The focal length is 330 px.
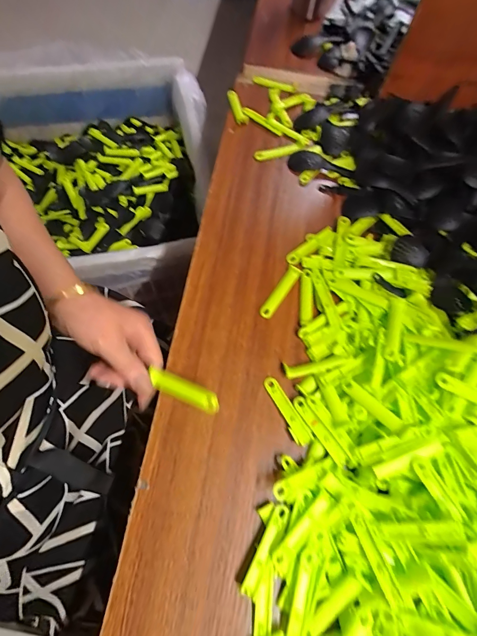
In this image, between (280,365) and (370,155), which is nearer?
(280,365)

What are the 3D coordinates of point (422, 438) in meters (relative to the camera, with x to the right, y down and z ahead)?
(0.173, 0.113, 0.311)

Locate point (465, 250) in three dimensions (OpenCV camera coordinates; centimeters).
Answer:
(29.5, -8.7, 43.1)

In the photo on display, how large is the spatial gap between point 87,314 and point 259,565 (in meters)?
0.283

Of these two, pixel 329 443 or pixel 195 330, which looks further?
pixel 195 330

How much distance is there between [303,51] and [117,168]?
476 mm

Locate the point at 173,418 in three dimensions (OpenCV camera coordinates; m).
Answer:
(-0.068, 0.105, 0.346)

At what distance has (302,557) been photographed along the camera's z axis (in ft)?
0.955

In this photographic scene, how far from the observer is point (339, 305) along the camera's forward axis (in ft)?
1.327

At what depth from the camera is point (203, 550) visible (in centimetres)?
30.4

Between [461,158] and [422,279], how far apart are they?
181 millimetres

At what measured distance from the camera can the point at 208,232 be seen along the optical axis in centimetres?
43.9

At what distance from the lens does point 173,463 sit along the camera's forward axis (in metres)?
0.330

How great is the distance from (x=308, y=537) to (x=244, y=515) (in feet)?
0.199

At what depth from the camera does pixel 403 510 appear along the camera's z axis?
11.23 inches

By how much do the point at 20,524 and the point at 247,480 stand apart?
0.232 metres

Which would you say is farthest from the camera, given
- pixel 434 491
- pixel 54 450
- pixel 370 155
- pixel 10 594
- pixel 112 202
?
pixel 112 202

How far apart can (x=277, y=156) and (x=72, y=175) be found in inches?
22.43

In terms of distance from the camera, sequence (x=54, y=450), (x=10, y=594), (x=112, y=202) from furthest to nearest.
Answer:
1. (x=112, y=202)
2. (x=10, y=594)
3. (x=54, y=450)

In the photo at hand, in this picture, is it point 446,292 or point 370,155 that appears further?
point 370,155

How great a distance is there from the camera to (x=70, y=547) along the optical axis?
1.315 ft

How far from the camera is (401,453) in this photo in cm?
30.9

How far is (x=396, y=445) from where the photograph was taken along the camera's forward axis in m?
0.313
